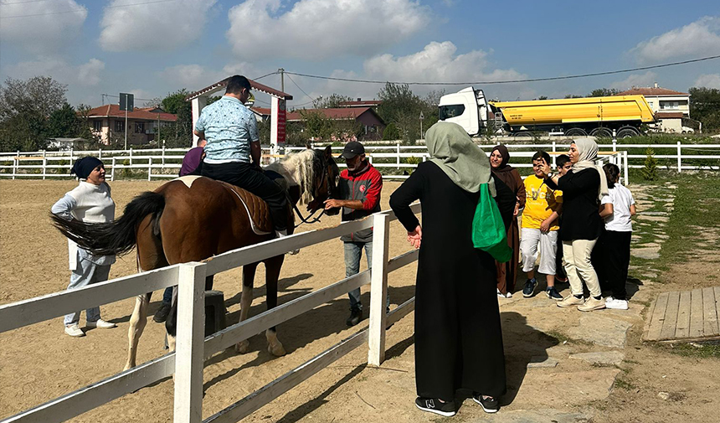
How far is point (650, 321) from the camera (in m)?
5.613
